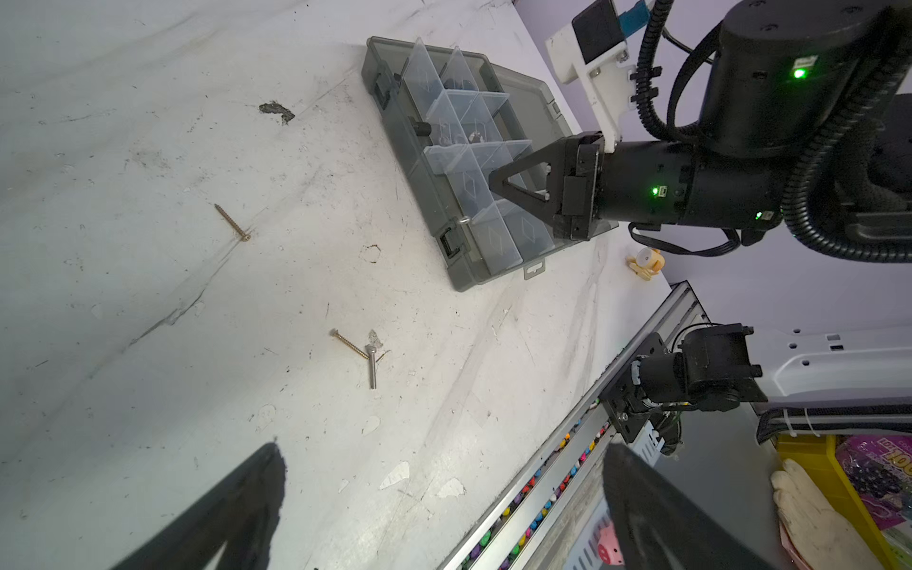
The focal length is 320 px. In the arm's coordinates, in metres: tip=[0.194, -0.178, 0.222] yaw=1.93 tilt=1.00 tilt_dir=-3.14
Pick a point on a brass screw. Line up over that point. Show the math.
Brass screw: pixel (349, 344)
Spot straight below the gripper: (322, 452)
Gap right in the image ≈ 0.011 m
Gap up in the image ≈ 0.083 m
Image right, in the arm's axes = (cos(yaw), sin(yaw)) = (cos(1.93), sin(1.93)) = (-0.352, 0.936)
Image up, in the arm's axes = (-sin(yaw), cos(yaw)) = (-0.936, -0.352)
Move = gap right × image right + gap up × image up = 0.011 × (-0.352, 0.936) + 0.083 × (-0.936, -0.352) = (-0.082, -0.019) m
Target = tip + move = (0.194, -0.178) + (-0.082, -0.019) = (0.112, -0.197) m
Length of the move = √((-0.082)² + (-0.019)²) = 0.084 m
Lined up before the move (within 0.02 m)? 0.084 ≥ 0.02, so no
